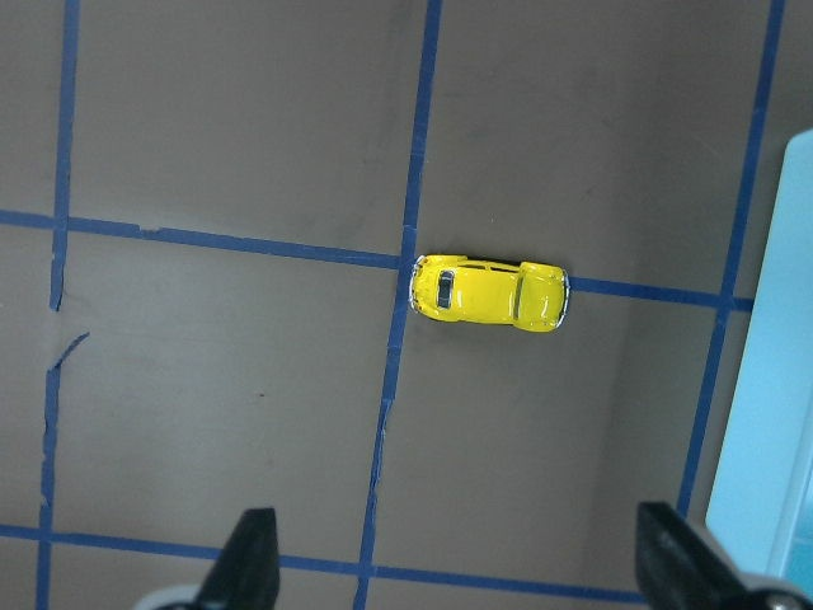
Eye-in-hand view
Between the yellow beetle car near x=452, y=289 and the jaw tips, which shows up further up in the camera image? In the camera image, the yellow beetle car near x=452, y=289 appears further up.
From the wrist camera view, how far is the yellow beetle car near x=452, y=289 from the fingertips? The fingertips are 9.7 in from the yellow beetle car near x=452, y=289.
